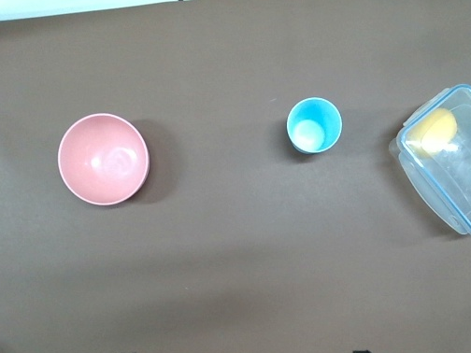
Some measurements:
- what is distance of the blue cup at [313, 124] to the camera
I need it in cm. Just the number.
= 57.8
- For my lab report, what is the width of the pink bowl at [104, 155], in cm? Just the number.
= 13.2
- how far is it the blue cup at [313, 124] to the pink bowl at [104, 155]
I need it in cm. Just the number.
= 33.5
